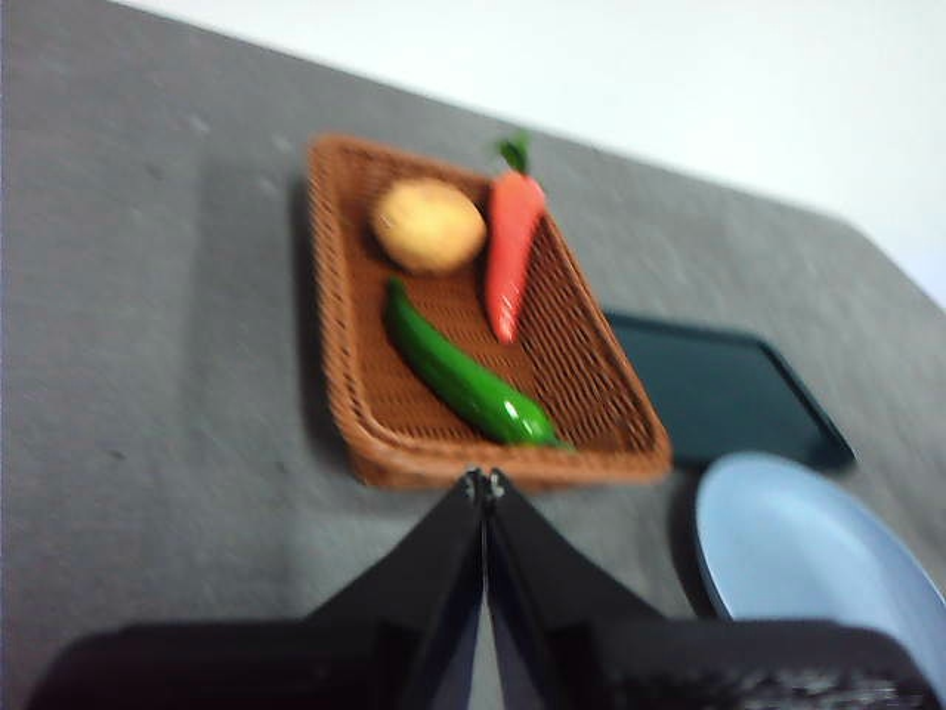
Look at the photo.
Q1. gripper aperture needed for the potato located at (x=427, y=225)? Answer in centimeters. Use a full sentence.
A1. The potato located at (x=427, y=225) has a width of 6.7 centimeters.

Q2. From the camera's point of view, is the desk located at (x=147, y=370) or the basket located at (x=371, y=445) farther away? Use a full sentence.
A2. Looking at the basket located at (x=371, y=445) and the desk located at (x=147, y=370), the one further back is the desk.

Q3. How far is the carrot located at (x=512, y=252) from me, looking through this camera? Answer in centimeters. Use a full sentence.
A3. The distance from the camera to the carrot located at (x=512, y=252) is 48.0 centimeters.

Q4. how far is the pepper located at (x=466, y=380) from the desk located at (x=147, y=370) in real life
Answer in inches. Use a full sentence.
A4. The distance from the desk located at (x=147, y=370) to the pepper located at (x=466, y=380) is 6.5 inches.

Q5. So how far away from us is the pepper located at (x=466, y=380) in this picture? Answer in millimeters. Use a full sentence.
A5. The z-distance from the camera to the pepper located at (x=466, y=380) is 381 millimeters.

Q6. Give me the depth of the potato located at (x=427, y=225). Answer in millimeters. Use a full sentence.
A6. Along the camera's viewing axis, the potato located at (x=427, y=225) is 441 millimeters out.

